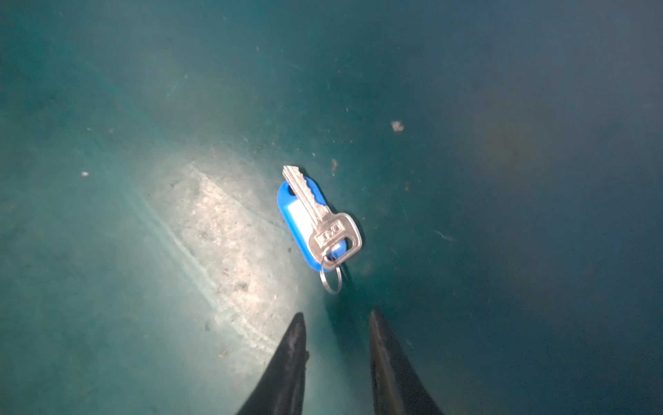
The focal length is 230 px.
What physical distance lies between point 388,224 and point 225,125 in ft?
0.33

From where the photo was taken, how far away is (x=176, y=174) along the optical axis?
0.13 metres

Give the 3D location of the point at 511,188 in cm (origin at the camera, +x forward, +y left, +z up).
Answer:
(12.1, -9.2, 0.0)

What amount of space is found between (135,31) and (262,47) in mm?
75

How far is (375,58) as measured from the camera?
0.13 metres

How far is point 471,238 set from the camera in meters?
0.12

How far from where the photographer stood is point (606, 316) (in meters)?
0.11

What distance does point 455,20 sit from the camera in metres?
0.13

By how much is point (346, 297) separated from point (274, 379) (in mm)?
60

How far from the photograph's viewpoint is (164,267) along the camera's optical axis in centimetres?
12.2

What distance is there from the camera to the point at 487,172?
12.2 centimetres

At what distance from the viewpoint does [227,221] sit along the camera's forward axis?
0.12m

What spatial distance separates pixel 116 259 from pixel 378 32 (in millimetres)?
183

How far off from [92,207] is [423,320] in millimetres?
184

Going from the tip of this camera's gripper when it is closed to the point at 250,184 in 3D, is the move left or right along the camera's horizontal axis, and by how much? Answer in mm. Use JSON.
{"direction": "left", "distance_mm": 43}

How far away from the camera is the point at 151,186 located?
126 mm

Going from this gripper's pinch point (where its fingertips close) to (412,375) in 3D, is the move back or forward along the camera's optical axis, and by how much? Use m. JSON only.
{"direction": "back", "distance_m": 0.031}

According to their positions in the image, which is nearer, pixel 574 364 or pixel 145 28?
pixel 574 364

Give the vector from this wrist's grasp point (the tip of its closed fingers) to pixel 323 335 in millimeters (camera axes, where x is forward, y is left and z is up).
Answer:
(23, 4, -18)

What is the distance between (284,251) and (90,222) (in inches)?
4.18

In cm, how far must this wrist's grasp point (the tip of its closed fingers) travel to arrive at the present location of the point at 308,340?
3.3

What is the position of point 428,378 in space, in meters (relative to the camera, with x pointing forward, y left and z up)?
(0.114, -0.047, -0.087)

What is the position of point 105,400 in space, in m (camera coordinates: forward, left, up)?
(0.118, 0.115, -0.100)
